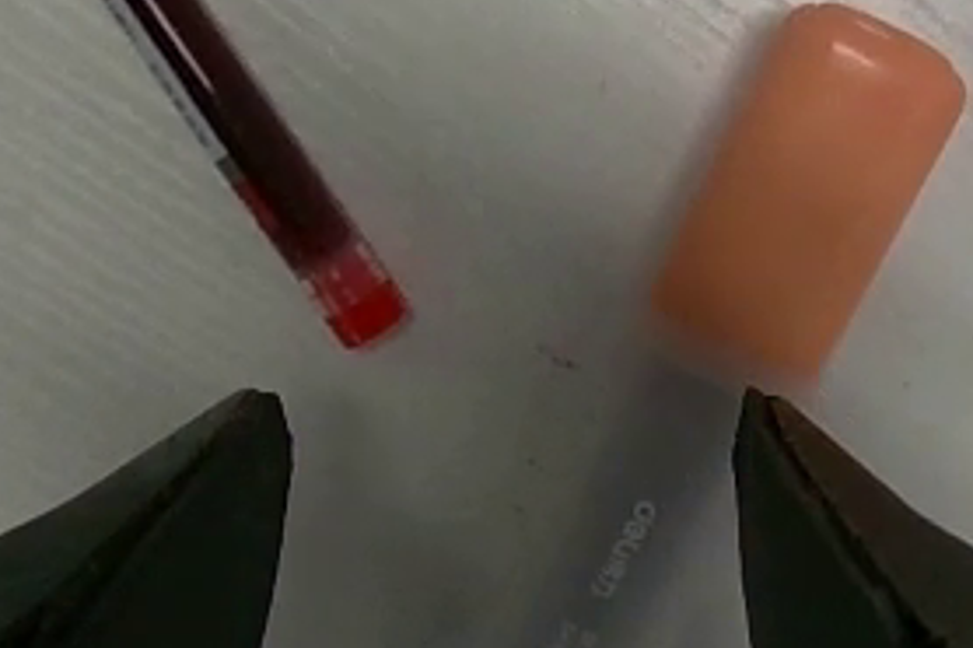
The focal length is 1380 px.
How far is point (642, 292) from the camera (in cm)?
17.7
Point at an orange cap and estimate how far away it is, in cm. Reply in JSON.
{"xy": [841, 124], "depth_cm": 15.7}
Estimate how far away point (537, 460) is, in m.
0.18
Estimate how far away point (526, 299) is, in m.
0.18
